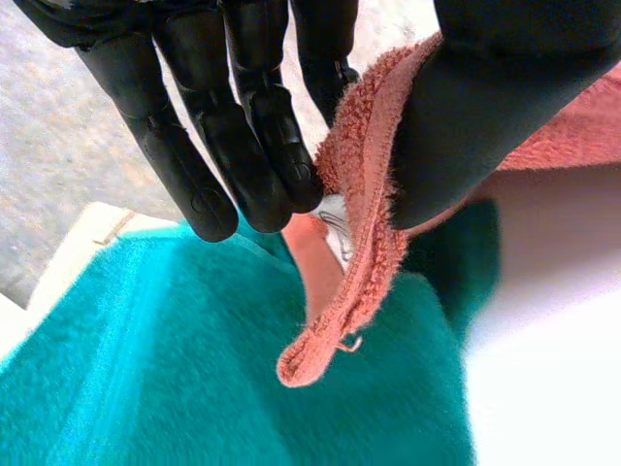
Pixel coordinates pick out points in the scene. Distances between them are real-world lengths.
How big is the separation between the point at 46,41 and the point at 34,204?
0.217 metres

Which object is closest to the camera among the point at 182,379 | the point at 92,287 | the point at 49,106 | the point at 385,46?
the point at 182,379

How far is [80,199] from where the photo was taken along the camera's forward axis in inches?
21.75

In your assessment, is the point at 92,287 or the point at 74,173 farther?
the point at 74,173

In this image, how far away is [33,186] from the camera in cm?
52.5

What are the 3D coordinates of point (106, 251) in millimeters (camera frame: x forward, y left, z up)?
(221, 120, -9)

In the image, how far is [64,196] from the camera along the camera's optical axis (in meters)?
0.543

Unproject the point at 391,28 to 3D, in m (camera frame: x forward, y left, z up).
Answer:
(0.664, -0.141, 0.365)

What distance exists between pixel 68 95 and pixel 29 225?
19.2 cm

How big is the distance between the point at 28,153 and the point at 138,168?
137 mm

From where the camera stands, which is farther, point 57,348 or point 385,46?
point 385,46

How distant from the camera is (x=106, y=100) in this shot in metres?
0.529

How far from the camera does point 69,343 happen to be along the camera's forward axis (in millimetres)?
200

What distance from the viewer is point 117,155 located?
1.822 feet

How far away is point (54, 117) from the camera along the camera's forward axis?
0.512 metres

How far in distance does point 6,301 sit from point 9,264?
5.4 centimetres

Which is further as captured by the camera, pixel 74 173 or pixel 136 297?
pixel 74 173

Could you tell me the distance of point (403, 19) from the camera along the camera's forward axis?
0.668 metres

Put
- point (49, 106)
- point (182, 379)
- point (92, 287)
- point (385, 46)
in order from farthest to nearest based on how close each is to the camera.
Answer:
point (385, 46)
point (49, 106)
point (92, 287)
point (182, 379)

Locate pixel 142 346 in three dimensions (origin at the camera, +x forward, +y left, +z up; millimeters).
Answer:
(181, 81, -52)

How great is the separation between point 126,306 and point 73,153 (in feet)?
1.450

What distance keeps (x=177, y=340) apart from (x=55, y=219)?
0.484 metres

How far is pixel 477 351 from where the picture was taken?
22.6 cm
